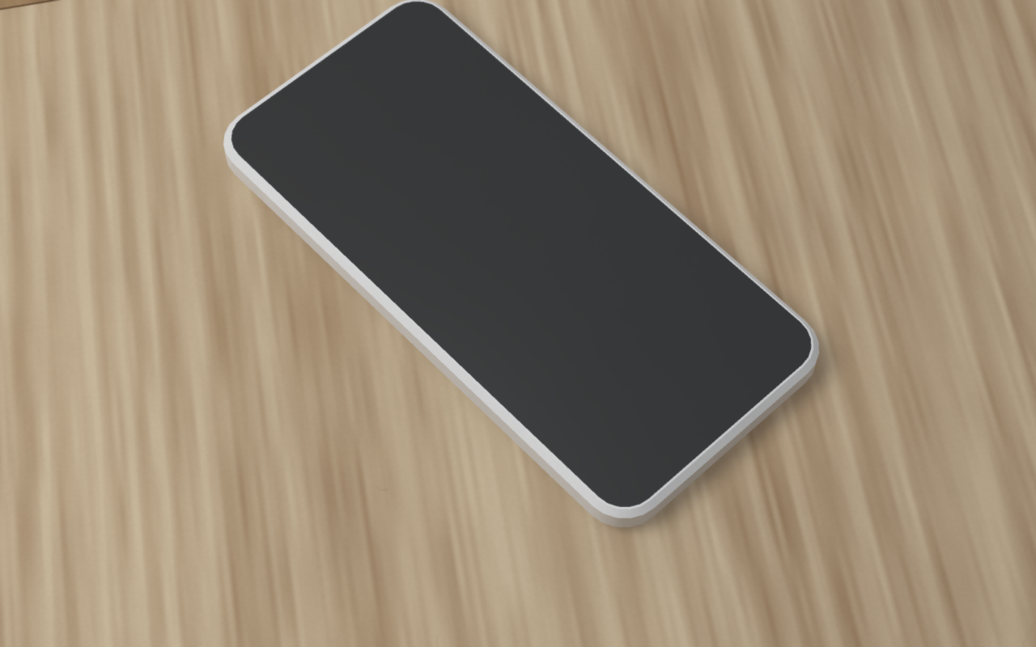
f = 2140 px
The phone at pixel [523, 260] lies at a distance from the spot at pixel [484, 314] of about 1.8 centimeters.
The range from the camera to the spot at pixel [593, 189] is 52.4 centimeters.
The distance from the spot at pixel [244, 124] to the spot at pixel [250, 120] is 0.2 centimeters.
